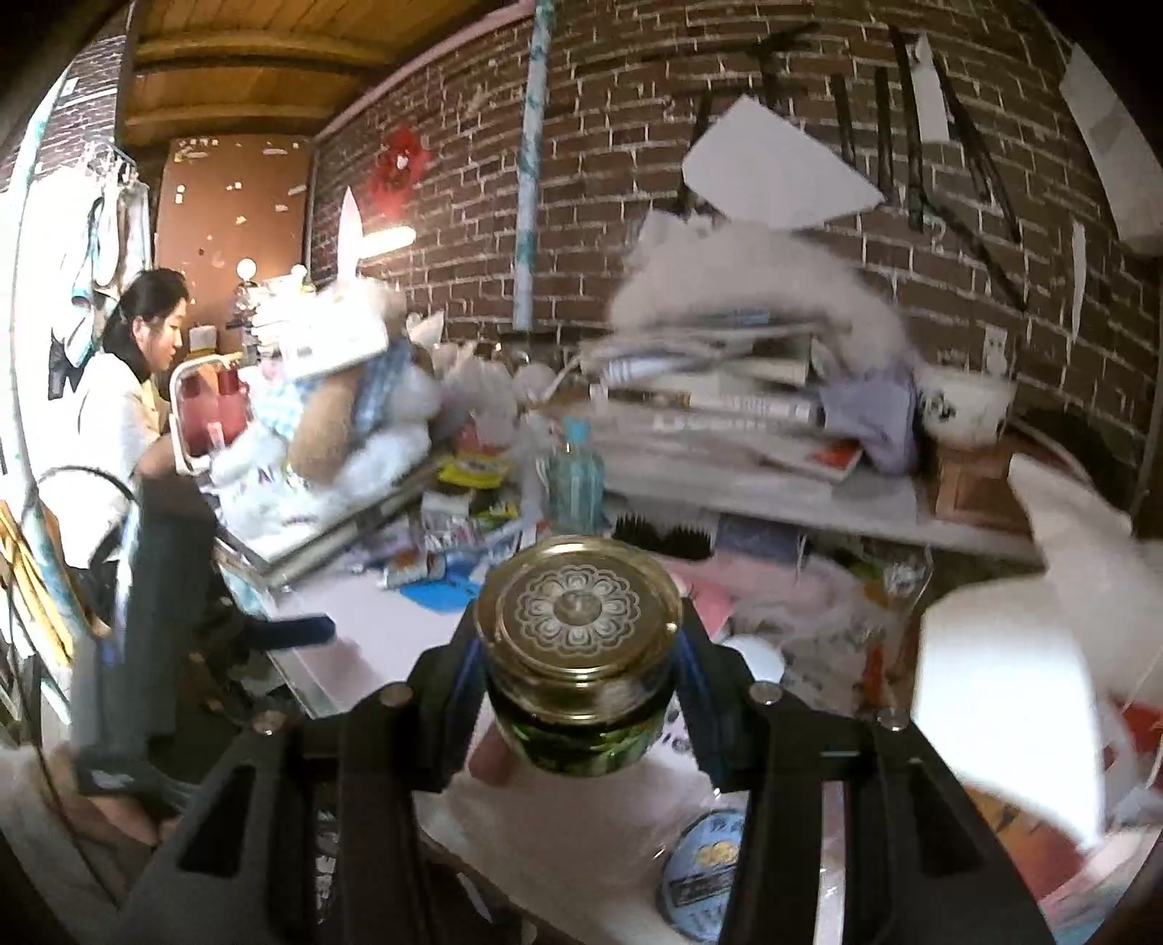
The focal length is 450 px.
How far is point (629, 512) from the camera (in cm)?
38.7
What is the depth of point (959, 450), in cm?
27.0
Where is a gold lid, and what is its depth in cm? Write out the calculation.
Pixel: (579, 618)
Edge pixels: (479, 629), (677, 629)
Apparent size = 677 - 479 = 198 px
Physical size ≈ 4.3 cm
Distance = focal length * physical size / apparent size = 450 * 4.3 / 198 = 9.8 cm
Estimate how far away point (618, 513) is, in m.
0.420
